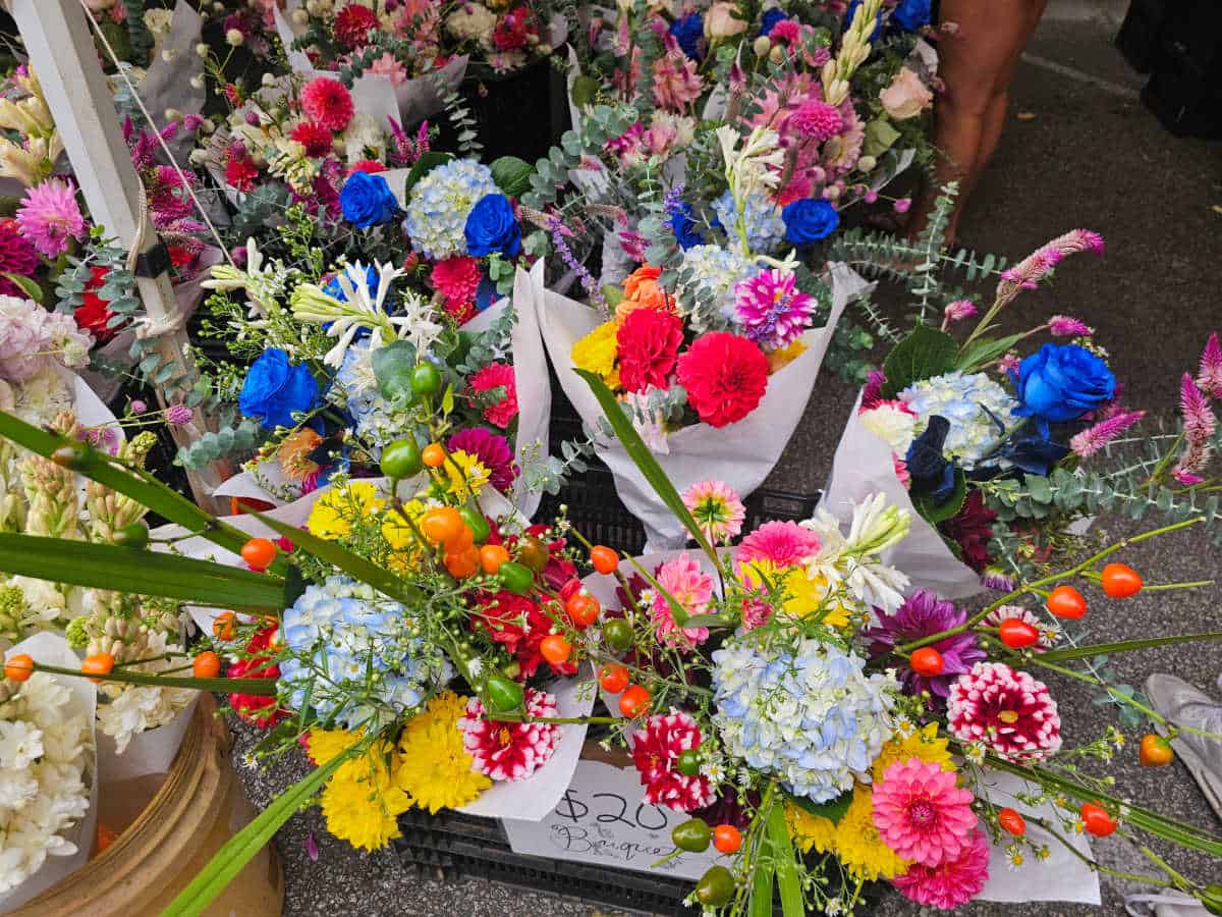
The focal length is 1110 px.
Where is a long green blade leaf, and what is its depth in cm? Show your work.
Location: (647, 460)
Opposite edges: (582, 369), (720, 568)
Apparent size = sqrt((720 - 582)**2 + (568 - 369)**2) = 242 px
Physical size ~ 17.2 cm
Distance = focal length * physical size / apparent size = 1110 * 17.2 / 242 = 78.9 cm
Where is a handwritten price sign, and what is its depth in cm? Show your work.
Location: (607, 826)
Opposite edges: (505, 819), (725, 858)
Apparent size = sqrt((725 - 505)**2 + (858 - 819)**2) = 223 px
Physical size ~ 21.0 cm
Distance = focal length * physical size / apparent size = 1110 * 21.0 / 223 = 104.5 cm
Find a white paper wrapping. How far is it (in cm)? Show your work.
Location: (697, 440)
Opposite edges: (581, 418), (804, 409)
Apparent size = sqrt((804 - 581)**2 + (418 - 409)**2) = 223 px
Physical size ~ 21.8 cm
Distance = focal length * physical size / apparent size = 1110 * 21.8 / 223 = 108.5 cm
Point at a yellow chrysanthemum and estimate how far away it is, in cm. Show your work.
Location: (438, 757)
Opposite edges: (434, 697), (441, 808)
Apparent size = sqrt((441 - 434)**2 + (808 - 697)**2) = 111 px
Physical size ~ 9.3 cm
Distance = focal length * physical size / apparent size = 1110 * 9.3 / 111 = 93.0 cm
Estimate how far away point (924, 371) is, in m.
1.11
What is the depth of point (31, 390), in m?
1.17
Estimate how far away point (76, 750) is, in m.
0.91
